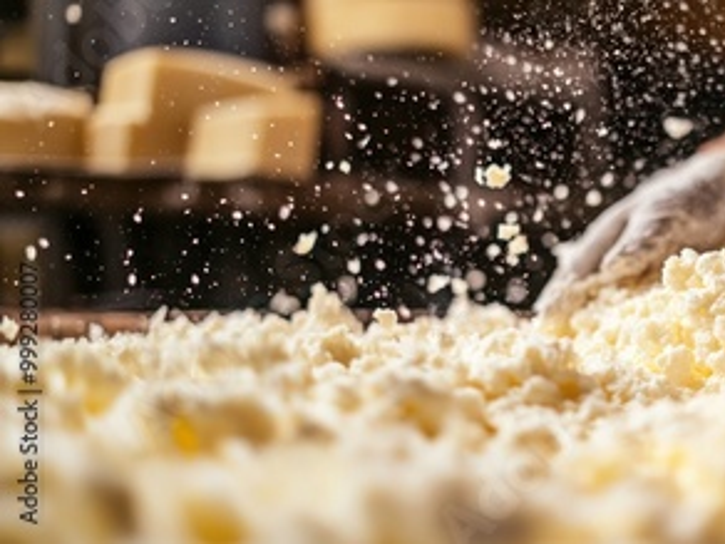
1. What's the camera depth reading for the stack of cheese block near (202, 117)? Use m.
Roughly 2.3 metres.
